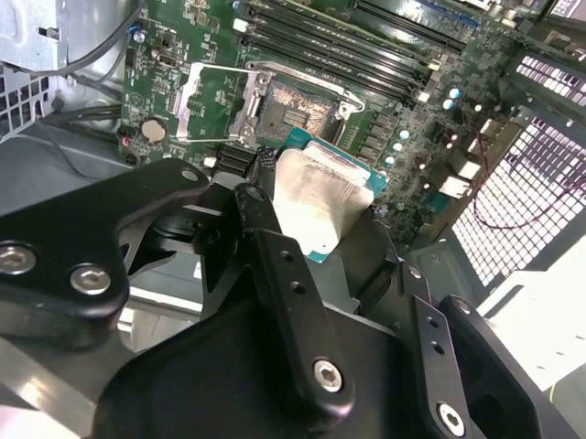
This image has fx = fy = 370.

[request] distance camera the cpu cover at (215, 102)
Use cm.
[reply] about 30.4 cm
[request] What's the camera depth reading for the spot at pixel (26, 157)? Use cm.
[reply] about 29.8 cm
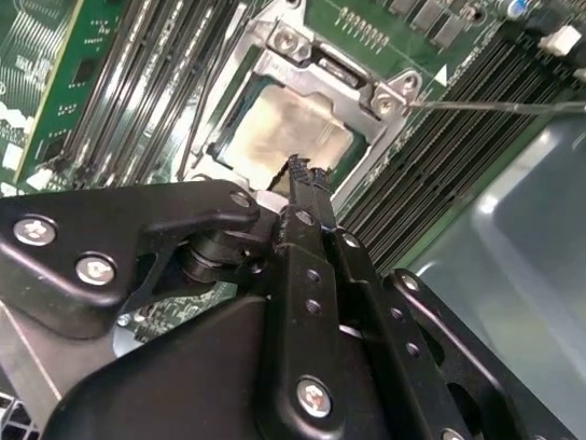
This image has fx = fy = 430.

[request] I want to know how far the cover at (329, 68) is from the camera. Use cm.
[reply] about 16.2 cm
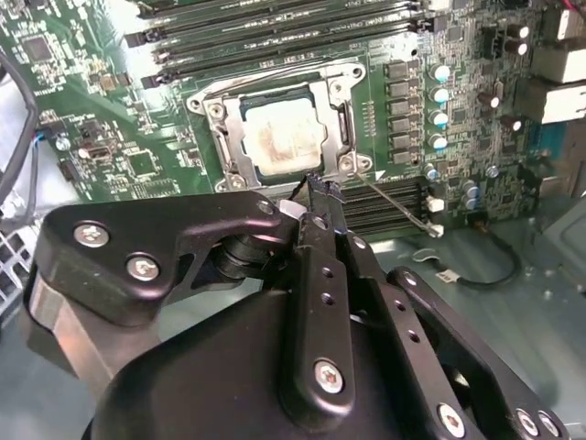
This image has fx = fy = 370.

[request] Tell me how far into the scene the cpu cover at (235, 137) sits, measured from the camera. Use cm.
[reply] about 21.4 cm
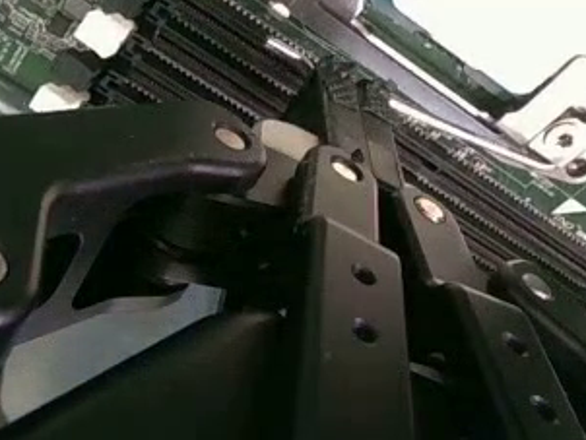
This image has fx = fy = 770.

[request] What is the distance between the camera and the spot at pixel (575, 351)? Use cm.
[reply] about 10.8 cm
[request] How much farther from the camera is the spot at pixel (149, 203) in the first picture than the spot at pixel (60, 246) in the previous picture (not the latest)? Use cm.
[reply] 2.1 cm
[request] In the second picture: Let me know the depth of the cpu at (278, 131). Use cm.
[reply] about 17.1 cm
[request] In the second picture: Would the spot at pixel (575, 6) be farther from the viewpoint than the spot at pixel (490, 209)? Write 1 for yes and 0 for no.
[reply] 0
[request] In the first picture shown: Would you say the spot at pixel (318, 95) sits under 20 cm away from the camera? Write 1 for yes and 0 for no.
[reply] 0
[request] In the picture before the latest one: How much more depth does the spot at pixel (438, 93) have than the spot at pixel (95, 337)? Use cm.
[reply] about 13.7 cm
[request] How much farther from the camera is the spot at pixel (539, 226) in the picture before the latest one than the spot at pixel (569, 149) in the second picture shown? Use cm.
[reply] 4.7 cm
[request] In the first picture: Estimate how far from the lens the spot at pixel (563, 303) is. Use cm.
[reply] about 44.7 cm
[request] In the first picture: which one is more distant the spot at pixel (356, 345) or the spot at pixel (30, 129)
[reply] the spot at pixel (30, 129)
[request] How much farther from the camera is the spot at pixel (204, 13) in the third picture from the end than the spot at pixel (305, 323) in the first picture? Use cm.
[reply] 8.1 cm
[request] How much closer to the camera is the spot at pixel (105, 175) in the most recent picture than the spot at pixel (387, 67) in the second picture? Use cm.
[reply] 7.7 cm
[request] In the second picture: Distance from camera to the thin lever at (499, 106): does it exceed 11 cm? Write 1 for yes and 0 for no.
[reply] 1
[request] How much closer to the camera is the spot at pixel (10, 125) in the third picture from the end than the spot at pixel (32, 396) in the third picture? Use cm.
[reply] 3.5 cm
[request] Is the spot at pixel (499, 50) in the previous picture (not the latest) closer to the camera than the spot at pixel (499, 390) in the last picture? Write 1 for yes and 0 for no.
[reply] 0
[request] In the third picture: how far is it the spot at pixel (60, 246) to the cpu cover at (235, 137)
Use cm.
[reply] about 15.9 cm
